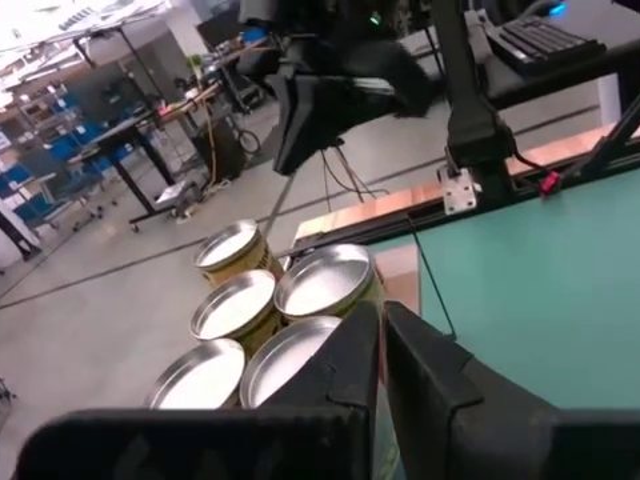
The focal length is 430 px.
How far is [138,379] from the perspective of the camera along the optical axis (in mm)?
2310

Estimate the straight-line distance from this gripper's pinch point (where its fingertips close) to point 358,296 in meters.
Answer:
0.146

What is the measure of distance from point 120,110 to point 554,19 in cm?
397.5

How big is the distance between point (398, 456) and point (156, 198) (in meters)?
4.861

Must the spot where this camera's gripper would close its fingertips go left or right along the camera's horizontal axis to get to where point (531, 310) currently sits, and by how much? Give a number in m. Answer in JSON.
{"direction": "right", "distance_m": 0.230}

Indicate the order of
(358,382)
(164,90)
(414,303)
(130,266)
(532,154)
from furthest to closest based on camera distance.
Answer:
(164,90) → (130,266) → (532,154) → (414,303) → (358,382)

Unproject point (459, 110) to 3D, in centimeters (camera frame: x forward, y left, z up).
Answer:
(61.0, -20.0, 18.6)

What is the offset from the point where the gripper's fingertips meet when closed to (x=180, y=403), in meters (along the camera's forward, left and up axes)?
(0.129, 0.091, -0.069)

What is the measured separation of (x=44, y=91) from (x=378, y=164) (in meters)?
4.218

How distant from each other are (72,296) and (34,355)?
0.689m

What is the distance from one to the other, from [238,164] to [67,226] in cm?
244.5

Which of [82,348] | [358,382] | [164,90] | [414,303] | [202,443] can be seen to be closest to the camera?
[202,443]

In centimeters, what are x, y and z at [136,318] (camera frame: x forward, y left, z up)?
(290.7, 121.0, -51.7)

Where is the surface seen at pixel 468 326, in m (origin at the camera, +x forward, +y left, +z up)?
(0.510, -0.179, -0.103)

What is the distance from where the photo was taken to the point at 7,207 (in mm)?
5140

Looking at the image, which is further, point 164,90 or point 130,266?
point 164,90

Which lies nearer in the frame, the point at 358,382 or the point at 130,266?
the point at 358,382

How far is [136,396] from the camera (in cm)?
217.3

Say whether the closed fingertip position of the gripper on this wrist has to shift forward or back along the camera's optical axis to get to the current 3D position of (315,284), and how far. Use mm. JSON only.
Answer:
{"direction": "forward", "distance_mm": 171}

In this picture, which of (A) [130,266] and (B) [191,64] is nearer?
(A) [130,266]

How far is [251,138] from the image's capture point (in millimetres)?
5080

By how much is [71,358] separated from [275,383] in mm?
3113

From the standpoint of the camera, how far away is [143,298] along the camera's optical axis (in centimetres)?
312.3

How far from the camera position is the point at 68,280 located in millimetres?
4091

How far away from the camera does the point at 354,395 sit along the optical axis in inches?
2.39

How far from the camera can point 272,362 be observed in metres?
0.237

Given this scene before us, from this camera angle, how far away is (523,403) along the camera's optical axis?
5.7cm
